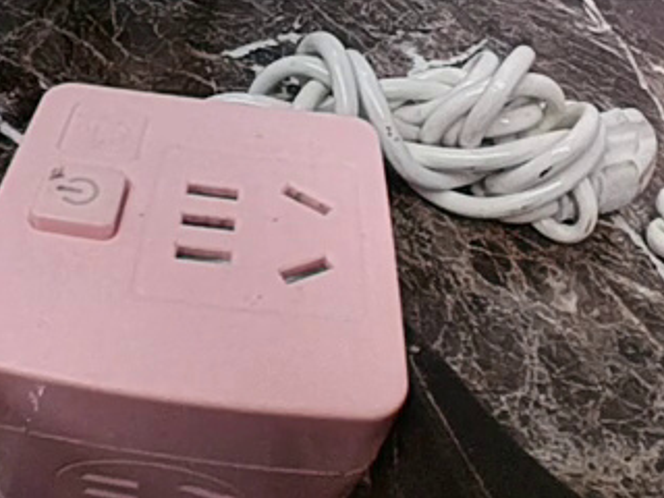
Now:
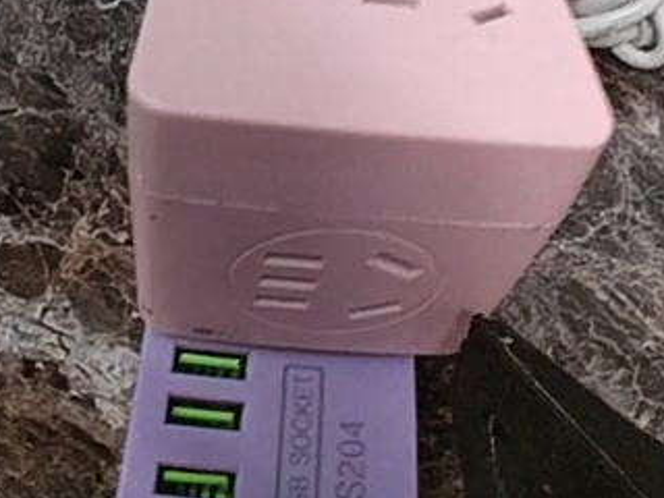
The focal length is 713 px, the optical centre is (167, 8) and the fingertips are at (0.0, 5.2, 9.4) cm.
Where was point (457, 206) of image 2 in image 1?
[251, 455]
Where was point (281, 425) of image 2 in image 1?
out of view
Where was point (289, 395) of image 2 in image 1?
out of view
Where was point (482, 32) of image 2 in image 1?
[290, 290]
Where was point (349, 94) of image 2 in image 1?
[137, 355]
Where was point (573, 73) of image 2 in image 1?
[379, 336]
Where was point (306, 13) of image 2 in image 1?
[114, 268]
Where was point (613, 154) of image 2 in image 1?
[521, 335]
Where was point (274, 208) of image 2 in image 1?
[78, 441]
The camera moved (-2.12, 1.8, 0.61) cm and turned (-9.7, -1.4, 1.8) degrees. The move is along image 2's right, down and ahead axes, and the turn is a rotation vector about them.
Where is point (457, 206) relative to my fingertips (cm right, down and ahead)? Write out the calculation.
In image 1: (251, 455)
Lens distortion: large, but it has little effect on this depth
With the camera's turn undone = (251, 455) rotated by (9.7, 1.4, -1.8) degrees = (272, 300)
Parallax in x = 272 - 457 = -185 px
Pixels from centre = 272 - 167 = 105 px
Depth = (focal length * move right - pixels from centre * move ahead) / parallax = (713 * (-2.12) - 105 * 0.61) / (-185) = (-1511.56 - 64.05) / (-185) = -1575.61 / (-185) = 8.5 cm
Right of the camera: about 3.8 cm
Down from the camera: about 2.6 cm
From the fingertips = (right, down, depth) - fingertips = (3.8, 2.6, 8.5) - (0.0, 5.2, 9.4) = (3.8, -2.6, -0.9) cm
Between the fingers? no
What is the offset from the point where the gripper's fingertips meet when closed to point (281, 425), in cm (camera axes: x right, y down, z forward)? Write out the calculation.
In image 1: out of view, so can't triangulate
Depth: about 10.1 cm
Right of the camera: about 1.8 cm
Down from the camera: about 6.8 cm
From the fingertips = (right, down, depth) - fingertips = (1.8, 6.8, 10.1) - (0.0, 5.2, 9.4) = (1.8, 1.6, 0.7) cm
Between the fingers? maybe
